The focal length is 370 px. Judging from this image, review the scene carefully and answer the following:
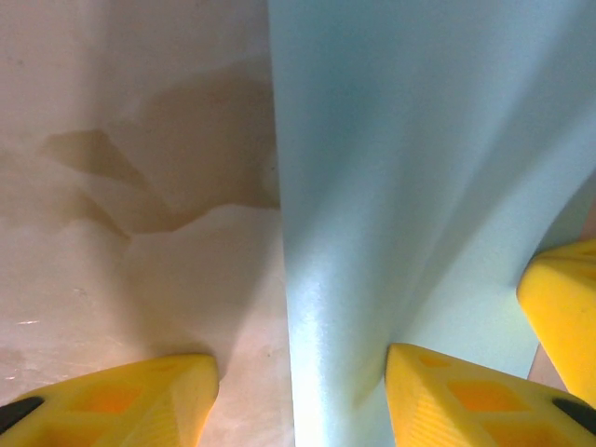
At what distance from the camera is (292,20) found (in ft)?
0.186

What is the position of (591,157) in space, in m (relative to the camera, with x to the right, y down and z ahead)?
(0.074, -0.017, 0.089)

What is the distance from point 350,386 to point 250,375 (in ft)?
0.103

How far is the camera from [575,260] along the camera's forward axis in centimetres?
9.7

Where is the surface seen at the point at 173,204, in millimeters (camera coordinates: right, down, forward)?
(-21, -4, 66)

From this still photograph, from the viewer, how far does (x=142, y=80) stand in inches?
2.18

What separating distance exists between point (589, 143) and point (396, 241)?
5.3 centimetres

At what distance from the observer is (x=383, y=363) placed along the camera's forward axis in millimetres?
105

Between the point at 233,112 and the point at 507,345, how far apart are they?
116mm

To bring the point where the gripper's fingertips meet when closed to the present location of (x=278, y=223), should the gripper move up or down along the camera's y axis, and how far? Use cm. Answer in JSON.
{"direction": "up", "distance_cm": 3.5}

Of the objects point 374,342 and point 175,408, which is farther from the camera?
point 374,342

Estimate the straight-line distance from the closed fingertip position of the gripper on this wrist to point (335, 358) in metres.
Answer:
0.012

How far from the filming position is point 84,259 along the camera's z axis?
66 mm

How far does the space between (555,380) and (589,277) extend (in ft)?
0.260

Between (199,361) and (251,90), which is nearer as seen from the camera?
(251,90)

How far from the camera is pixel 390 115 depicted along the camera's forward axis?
0.068 m

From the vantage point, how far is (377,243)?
0.083 meters

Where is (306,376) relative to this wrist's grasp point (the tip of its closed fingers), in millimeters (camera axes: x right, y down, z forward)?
(3, 6, 6)

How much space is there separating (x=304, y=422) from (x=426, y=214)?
0.237 feet

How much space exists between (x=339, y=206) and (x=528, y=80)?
0.150 feet

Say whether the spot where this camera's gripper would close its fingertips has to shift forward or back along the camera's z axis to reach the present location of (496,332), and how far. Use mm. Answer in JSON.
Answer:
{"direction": "forward", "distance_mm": 20}

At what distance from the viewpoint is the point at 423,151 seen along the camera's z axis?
0.074m

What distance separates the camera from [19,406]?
6.2 centimetres

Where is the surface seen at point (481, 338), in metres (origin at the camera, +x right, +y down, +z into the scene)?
(0.059, 0.035, 0.113)
